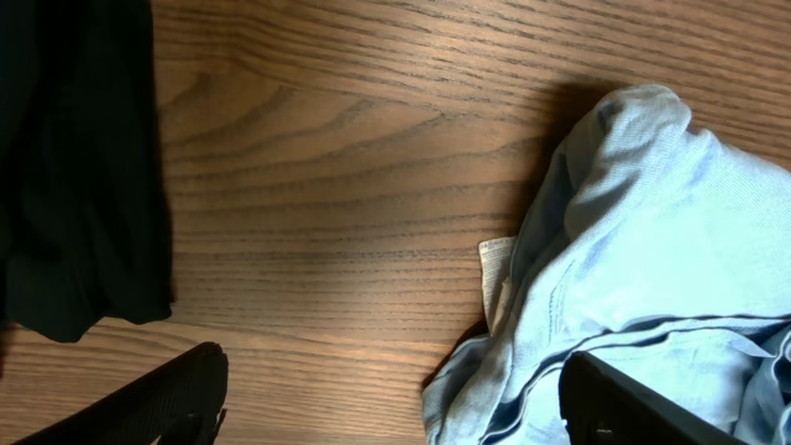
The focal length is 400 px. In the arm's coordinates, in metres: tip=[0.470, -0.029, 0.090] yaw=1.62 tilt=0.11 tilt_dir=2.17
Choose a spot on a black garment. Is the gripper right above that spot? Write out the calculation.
Black garment: pixel (83, 211)
Spot straight below the gripper: (376, 217)
Offset right in the image ≈ -0.109 m
Offset up in the image ≈ 0.014 m
Image right, in the arm's axes = (cos(yaw), sin(yaw)) = (cos(1.62), sin(1.62)) = (-0.049, 0.999)
Image up, in the arm's axes = (-sin(yaw), cos(yaw)) = (-0.999, -0.049)
Move = offset right × image right + offset up × image up = -0.109 × (-0.049, 0.999) + 0.014 × (-0.999, -0.049) = (-0.009, -0.110) m
Target = tip + move = (0.470, -0.029) + (-0.009, -0.110) = (0.461, -0.139) m
Length of the move = √((-0.009)² + (-0.110)²) = 0.110 m
Lined up (within 0.02 m)? 0.110 ≥ 0.02, so no
